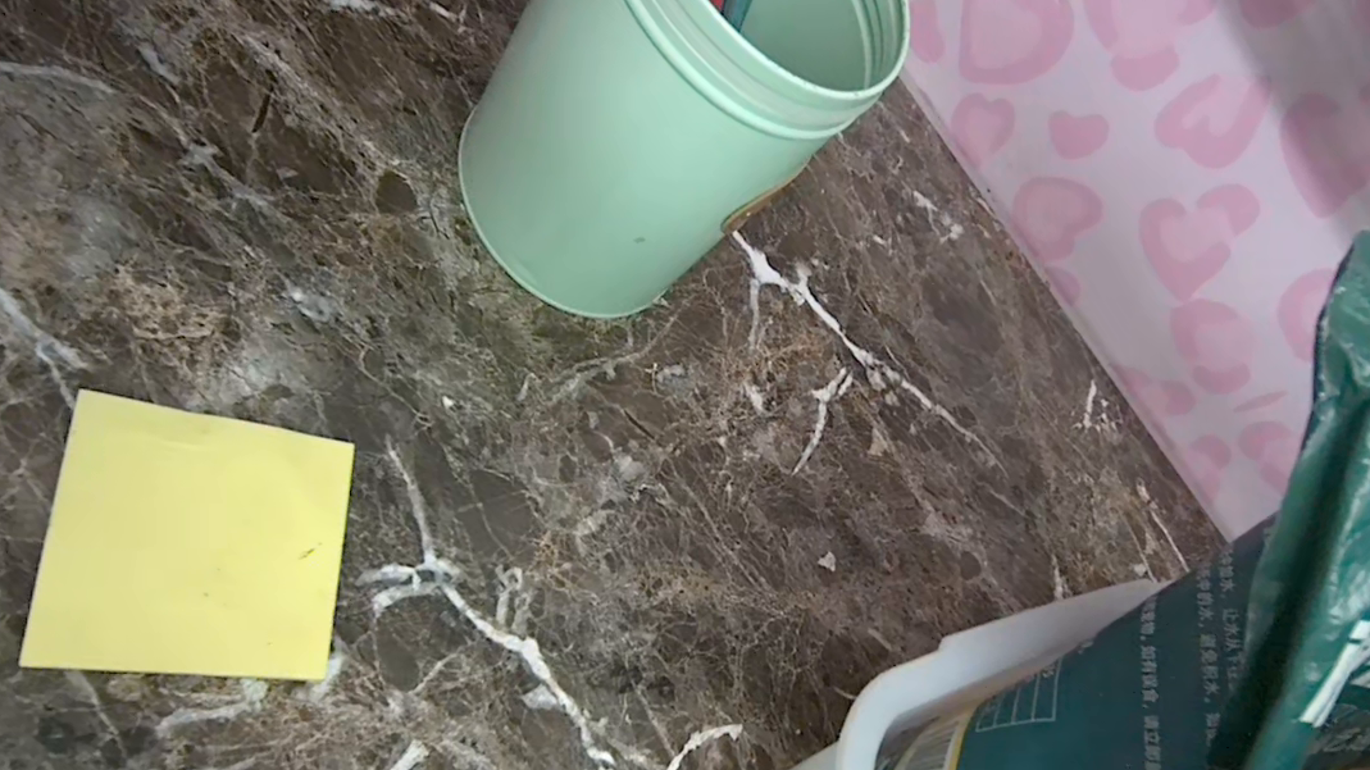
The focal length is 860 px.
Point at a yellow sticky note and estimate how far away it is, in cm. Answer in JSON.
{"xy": [198, 515], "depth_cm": 27.3}
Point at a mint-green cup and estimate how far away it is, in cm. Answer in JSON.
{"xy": [642, 126], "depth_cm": 27.7}
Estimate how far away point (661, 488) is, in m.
0.376
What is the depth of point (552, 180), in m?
0.313
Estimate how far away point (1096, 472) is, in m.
0.580
